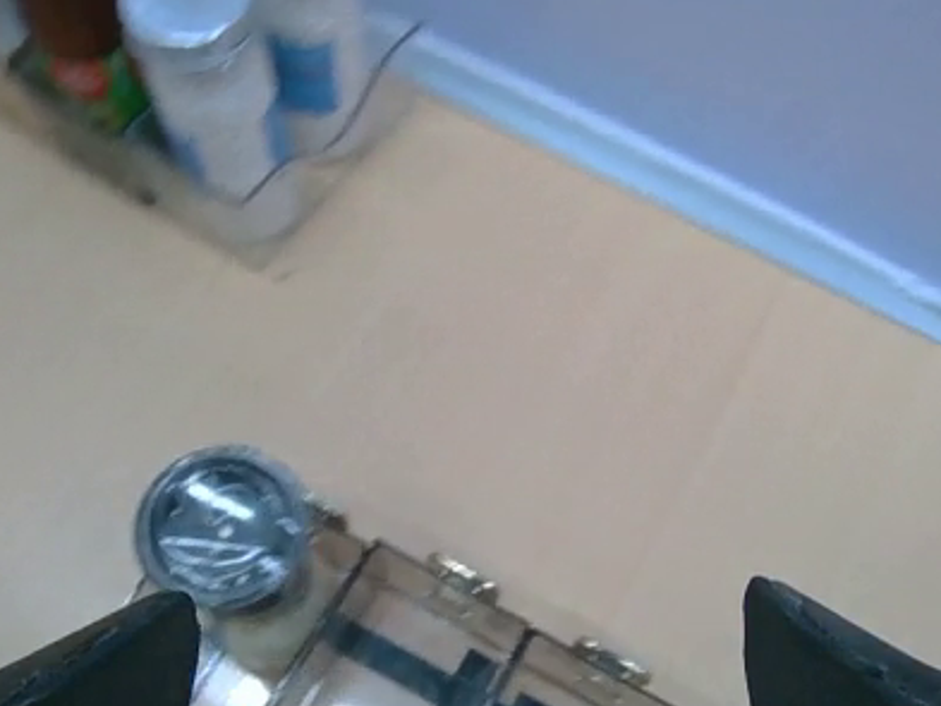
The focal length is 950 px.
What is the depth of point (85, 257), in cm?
53.4
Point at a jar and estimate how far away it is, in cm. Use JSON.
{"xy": [185, 1], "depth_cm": 41.1}
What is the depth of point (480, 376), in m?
0.520
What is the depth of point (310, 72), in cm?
49.2
